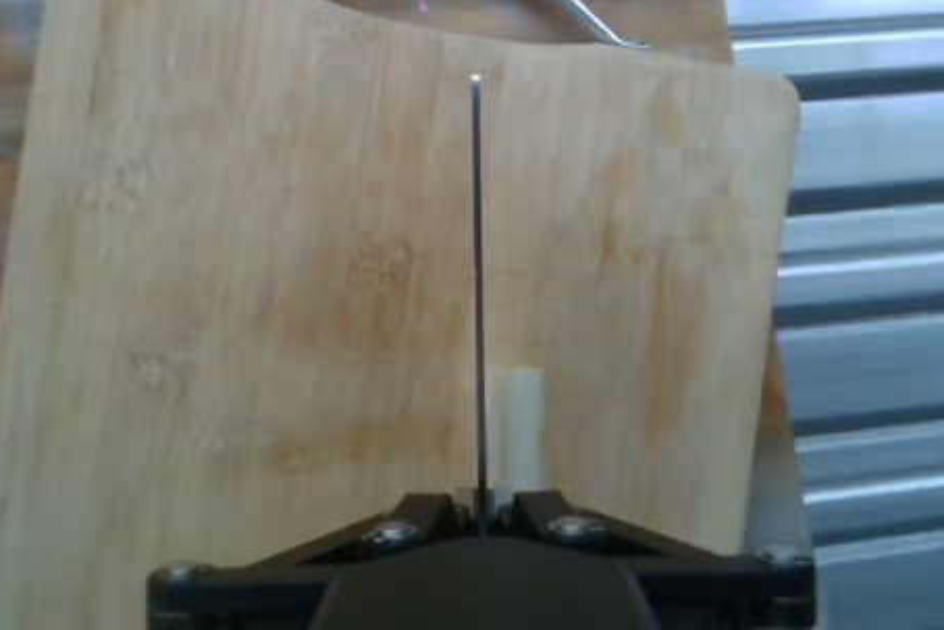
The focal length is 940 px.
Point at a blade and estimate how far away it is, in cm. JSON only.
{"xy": [479, 252], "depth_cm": 29.0}
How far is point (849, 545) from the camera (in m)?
0.33
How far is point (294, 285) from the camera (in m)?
0.29
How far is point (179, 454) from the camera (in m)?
0.28
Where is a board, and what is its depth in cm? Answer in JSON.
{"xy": [233, 389], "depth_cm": 28.6}
